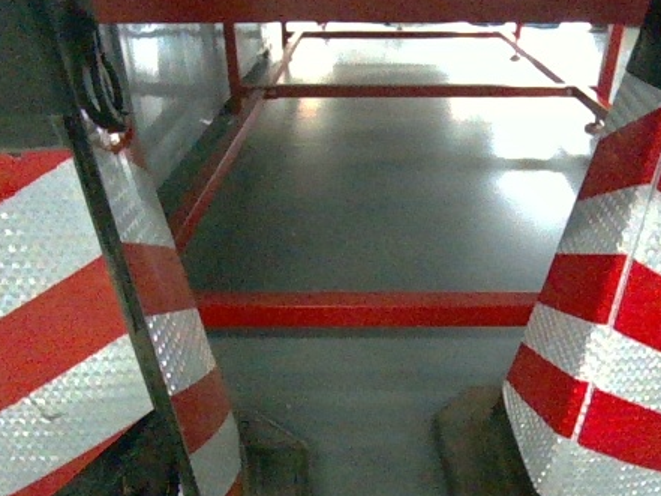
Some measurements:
From this vantage point, how far off is the spot at pixel x=78, y=445?
[A] 104 mm [B] 217 mm [C] 453 mm
Answer: C
Is the spot at pixel x=111, y=116 out past 1000 mm from the camera?
[A] No [B] Yes
Answer: A
Compute the depth of the spot at pixel x=634, y=176 in camera coordinates.
[A] 1005 mm [B] 489 mm
Answer: B
Looking at this photo, what's the depth of the spot at pixel x=552, y=336?
[A] 1049 mm [B] 610 mm
Answer: B
Is the spot at pixel x=451, y=480 further away from the camera than the spot at pixel x=225, y=165?
[A] Yes [B] No
Answer: B
